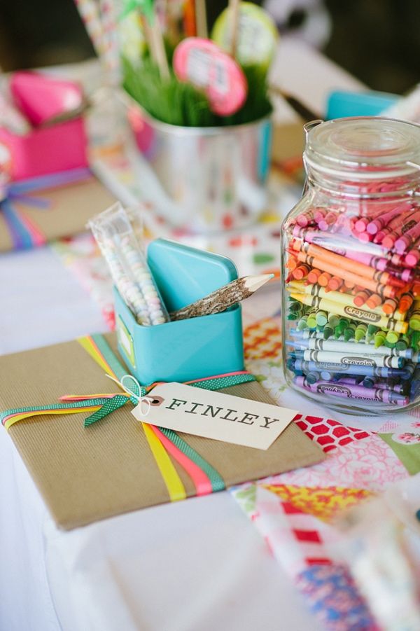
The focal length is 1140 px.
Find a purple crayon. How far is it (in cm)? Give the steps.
Position in the image: (353, 391)
Opposite edges: (294, 381), (407, 400)
Size in the image = √((407 - 294)² + (400 - 381)²) = 115 px
Real size ≈ 8.4 cm
Depth = focal length × real size / size in the image = 1140 × 8.4 / 115 = 83.3 cm
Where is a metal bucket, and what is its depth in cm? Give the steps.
Position in the image: (206, 170)
Opposite edges: (137, 143), (266, 194)
Size in the image = √((266 - 137)² + (194 - 143)²) = 139 px
Real size ≈ 13.4 cm
Depth = focal length × real size / size in the image = 1140 × 13.4 / 139 = 109.9 cm
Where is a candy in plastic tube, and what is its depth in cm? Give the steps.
Position in the image: (128, 265)
Opposite edges: (104, 211), (155, 323)
Size in the image = √((155 - 104)² + (323 - 211)²) = 123 px
Real size ≈ 9.6 cm
Depth = focal length × real size / size in the image = 1140 × 9.6 / 123 = 89.0 cm
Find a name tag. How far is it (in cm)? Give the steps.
Position in the image: (214, 415)
Opposite edges: (140, 403), (285, 426)
Size in the image = √((285 - 140)² + (426 - 403)²) = 147 px
Real size ≈ 10.8 cm
Depth = focal length × real size / size in the image = 1140 × 10.8 / 147 = 83.8 cm
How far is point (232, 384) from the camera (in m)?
0.87
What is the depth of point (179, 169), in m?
1.09
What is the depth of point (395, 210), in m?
0.80
